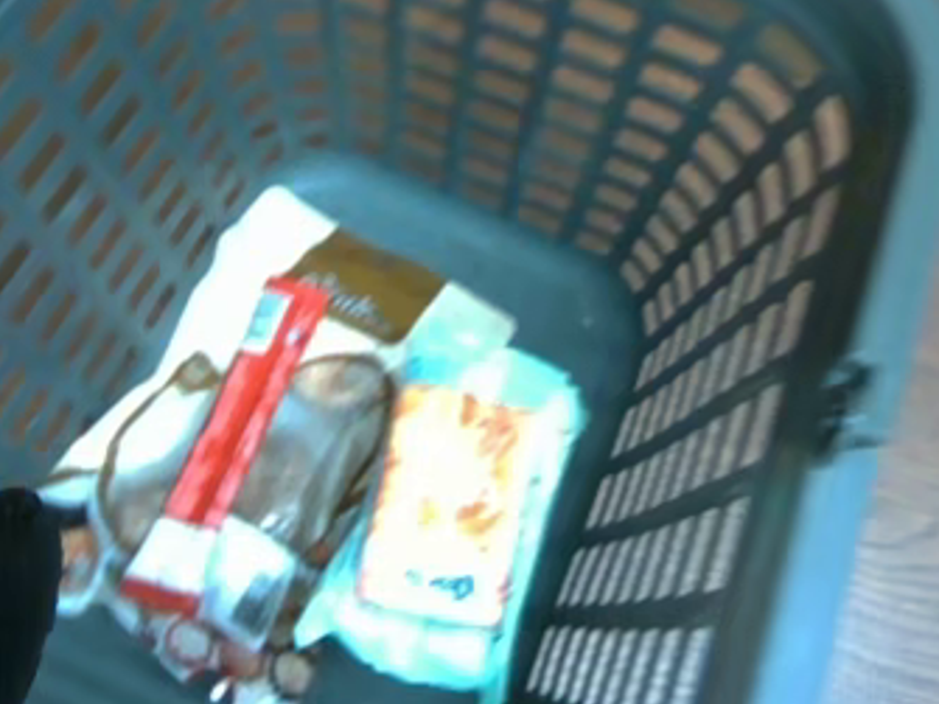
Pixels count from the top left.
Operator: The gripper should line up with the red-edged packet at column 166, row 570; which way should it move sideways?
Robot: left
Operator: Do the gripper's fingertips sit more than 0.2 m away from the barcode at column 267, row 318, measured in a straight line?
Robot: Yes.
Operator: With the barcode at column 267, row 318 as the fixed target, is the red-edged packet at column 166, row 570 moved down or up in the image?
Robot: up
